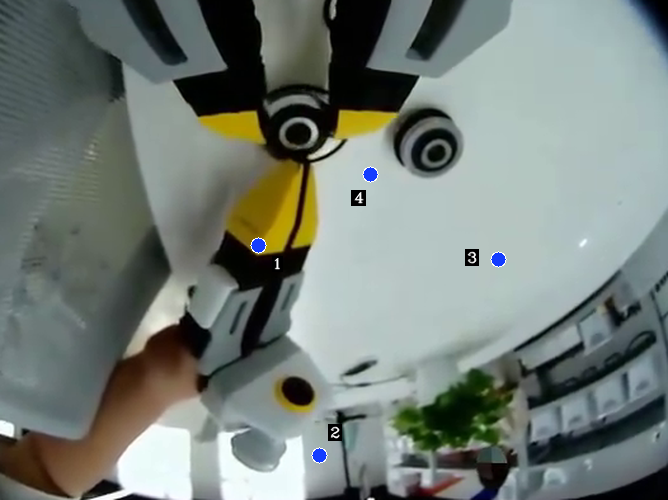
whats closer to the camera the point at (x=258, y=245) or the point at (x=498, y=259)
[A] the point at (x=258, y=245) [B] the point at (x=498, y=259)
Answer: A
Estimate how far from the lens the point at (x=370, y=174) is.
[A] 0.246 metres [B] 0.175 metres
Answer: B
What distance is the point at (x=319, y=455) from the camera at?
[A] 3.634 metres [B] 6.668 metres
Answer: A
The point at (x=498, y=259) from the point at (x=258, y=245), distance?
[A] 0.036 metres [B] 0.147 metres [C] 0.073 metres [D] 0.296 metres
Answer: D
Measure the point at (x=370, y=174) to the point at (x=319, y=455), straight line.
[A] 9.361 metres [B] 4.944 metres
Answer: B
